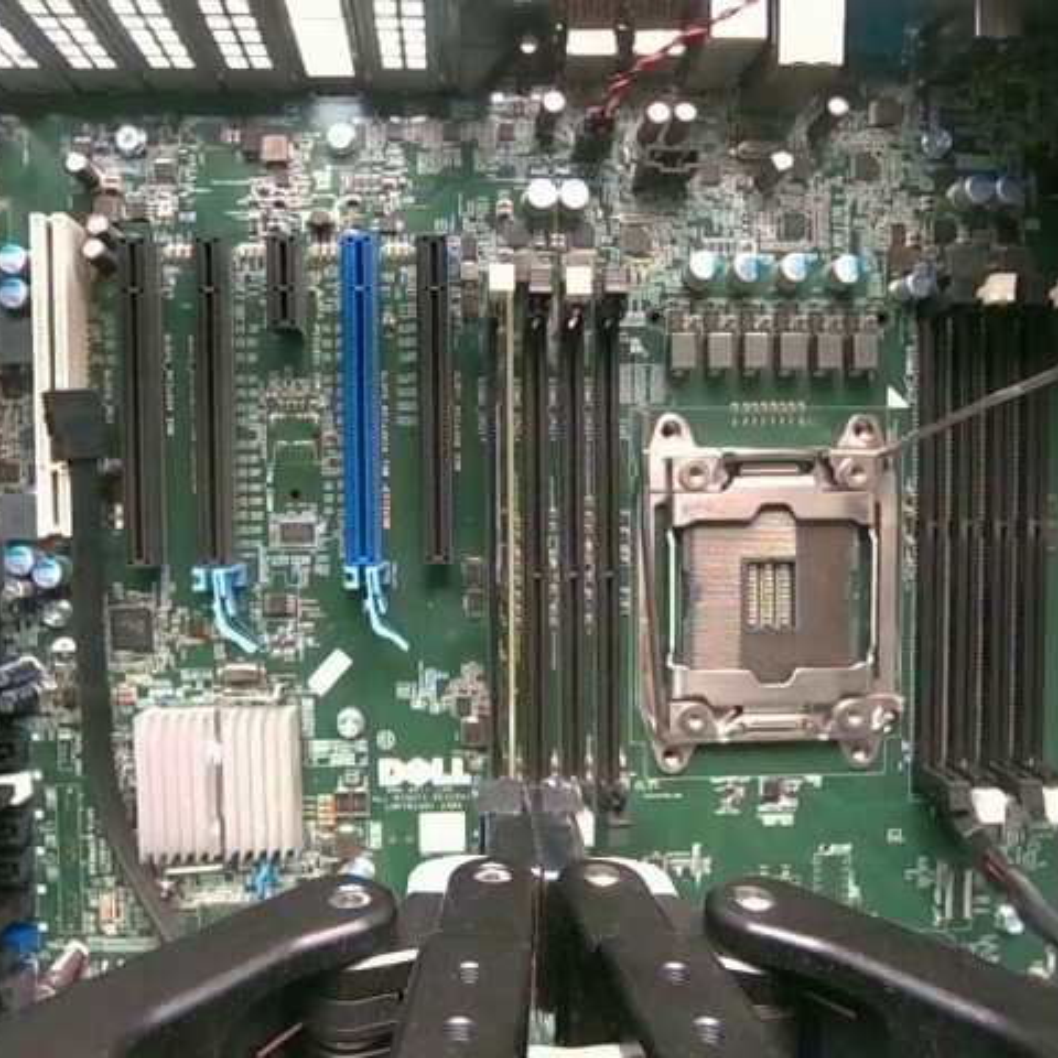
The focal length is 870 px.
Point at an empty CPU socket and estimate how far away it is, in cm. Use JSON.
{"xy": [765, 583], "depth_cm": 25.2}
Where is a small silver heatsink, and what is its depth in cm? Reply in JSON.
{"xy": [219, 781], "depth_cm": 24.3}
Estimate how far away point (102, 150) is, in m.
0.243
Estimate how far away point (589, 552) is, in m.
0.250
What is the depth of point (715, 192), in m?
0.250
